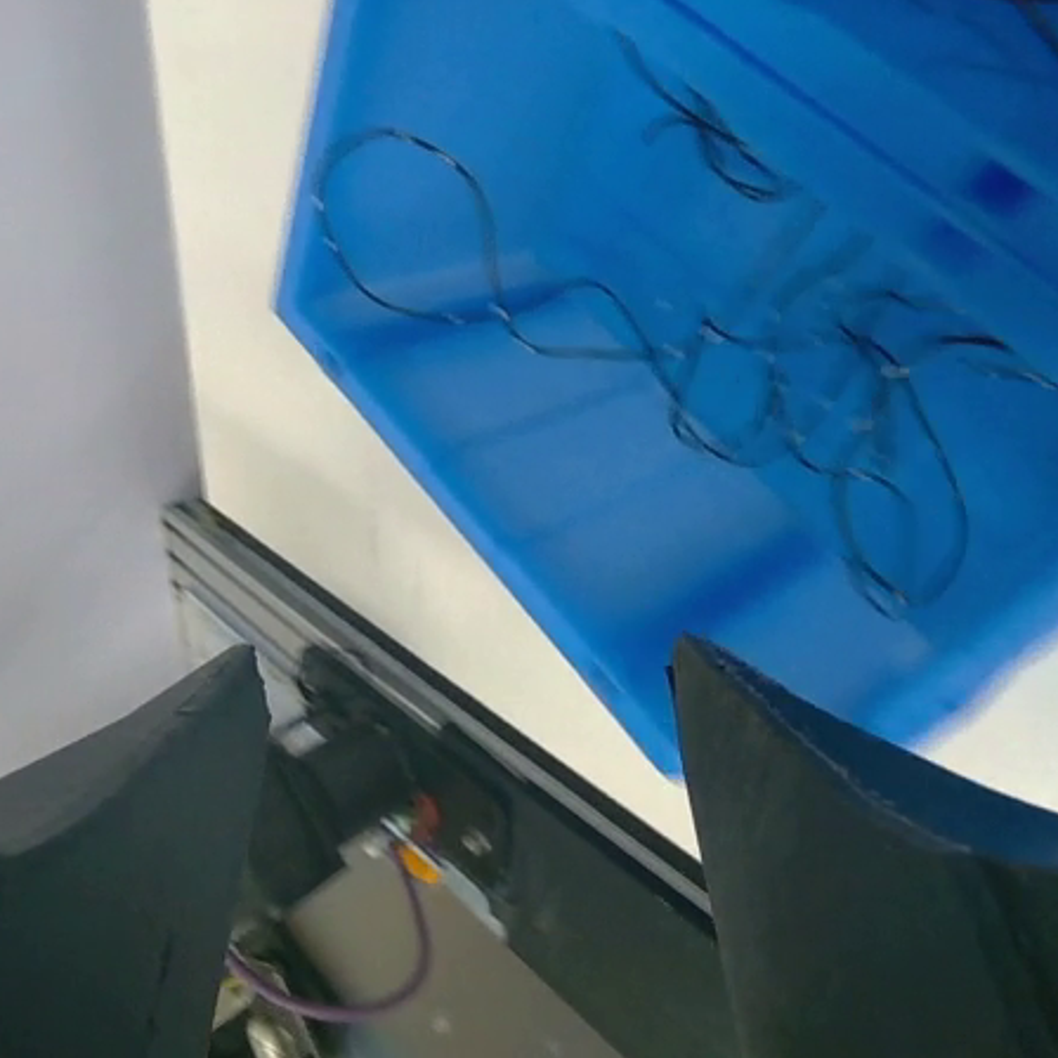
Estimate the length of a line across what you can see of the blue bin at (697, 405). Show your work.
Physical span ~ 23.4 cm
Edges: (320, 93), (1010, 660)
Apparent span = sqrt((1010 - 320)**2 + (660 - 93)**2) = 893 px
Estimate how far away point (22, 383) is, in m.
0.636
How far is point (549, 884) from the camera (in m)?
0.501
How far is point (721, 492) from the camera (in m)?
0.309
